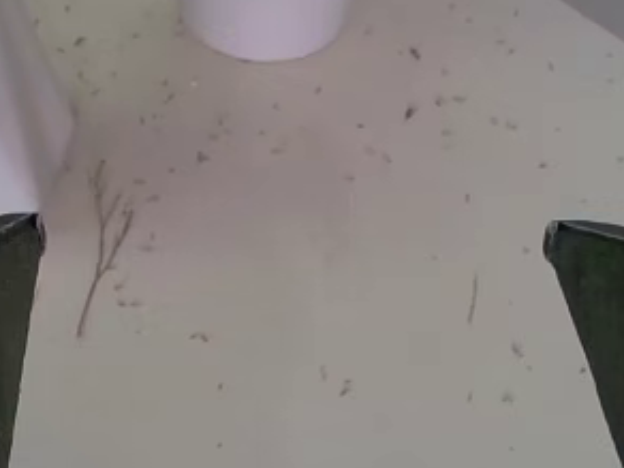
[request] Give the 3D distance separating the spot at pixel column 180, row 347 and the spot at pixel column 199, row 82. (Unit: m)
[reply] 0.120 m
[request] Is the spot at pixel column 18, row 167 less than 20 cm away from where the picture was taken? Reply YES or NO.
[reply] NO
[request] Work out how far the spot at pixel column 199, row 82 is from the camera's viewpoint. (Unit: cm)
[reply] 34.0 cm
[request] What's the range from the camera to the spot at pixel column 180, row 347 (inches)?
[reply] 10.7 in
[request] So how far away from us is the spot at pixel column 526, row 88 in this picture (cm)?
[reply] 36.1 cm
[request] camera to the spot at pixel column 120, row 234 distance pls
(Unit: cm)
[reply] 29.3 cm
